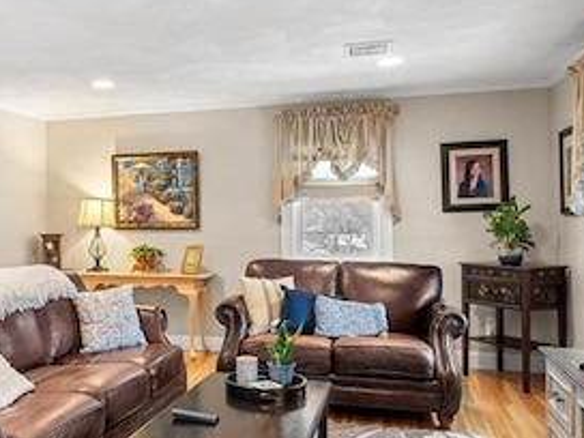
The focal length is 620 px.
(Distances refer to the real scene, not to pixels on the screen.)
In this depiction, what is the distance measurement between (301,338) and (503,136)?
2.46 m

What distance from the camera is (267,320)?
14.3ft

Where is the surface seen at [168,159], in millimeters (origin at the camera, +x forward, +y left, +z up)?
(5712, 1177, 551)

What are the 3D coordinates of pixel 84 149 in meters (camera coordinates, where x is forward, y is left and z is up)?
(5.86, 2.05, 0.69)

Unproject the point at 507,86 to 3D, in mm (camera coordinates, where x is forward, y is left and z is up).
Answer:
(5347, -1633, 1036)

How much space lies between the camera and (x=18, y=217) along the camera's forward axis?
5459 millimetres

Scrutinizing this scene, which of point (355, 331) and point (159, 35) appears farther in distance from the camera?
point (355, 331)

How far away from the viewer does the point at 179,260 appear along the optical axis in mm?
5758

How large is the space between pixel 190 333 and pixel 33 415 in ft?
10.6

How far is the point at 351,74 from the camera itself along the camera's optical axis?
4.67 m

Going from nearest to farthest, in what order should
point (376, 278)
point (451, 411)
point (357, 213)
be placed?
point (451, 411)
point (376, 278)
point (357, 213)

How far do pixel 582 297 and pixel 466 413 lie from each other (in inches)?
45.0

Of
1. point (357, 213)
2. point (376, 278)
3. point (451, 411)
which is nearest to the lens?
point (451, 411)

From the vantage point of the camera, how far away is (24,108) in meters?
5.38

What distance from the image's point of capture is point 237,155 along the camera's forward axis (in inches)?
223

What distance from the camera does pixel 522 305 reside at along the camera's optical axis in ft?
15.2

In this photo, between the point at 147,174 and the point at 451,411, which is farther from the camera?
the point at 147,174

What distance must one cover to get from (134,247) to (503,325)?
10.5ft

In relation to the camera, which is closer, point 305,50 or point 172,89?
point 305,50

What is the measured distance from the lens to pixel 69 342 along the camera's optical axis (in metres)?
3.50

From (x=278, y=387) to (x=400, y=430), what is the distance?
50.4 inches

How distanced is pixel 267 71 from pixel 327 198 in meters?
1.49

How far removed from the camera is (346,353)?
3969 mm
